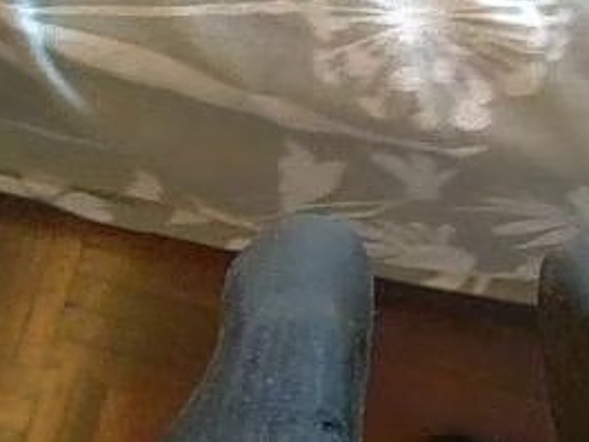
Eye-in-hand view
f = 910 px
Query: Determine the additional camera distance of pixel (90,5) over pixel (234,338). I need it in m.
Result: 0.24
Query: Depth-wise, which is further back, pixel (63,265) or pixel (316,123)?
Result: pixel (63,265)
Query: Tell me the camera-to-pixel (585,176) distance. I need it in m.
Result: 0.31
